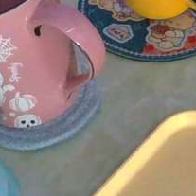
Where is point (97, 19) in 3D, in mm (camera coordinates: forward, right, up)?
(399, -1, 84)

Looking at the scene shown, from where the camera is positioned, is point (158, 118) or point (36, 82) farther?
point (158, 118)

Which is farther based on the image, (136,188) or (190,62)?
(190,62)

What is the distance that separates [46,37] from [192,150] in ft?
0.44

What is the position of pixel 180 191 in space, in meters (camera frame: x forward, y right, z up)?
(0.265, 0.059, -0.067)

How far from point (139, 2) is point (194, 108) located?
120 mm

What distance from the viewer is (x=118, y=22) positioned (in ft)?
1.28

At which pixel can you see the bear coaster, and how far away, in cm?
[186,32], 36.2 cm

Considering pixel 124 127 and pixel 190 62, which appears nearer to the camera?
pixel 124 127

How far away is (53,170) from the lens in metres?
0.30

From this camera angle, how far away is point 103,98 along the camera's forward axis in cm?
33.5

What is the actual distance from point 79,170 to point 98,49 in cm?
10.6

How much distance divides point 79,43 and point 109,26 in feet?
0.55

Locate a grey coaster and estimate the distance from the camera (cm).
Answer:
[64, 119], 32.2 cm

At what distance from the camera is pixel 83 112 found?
32.3 centimetres

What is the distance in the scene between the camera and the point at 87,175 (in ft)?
0.96

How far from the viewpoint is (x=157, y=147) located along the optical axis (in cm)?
28.9

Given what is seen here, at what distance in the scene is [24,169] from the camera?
0.31 meters

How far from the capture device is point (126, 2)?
1.252 feet
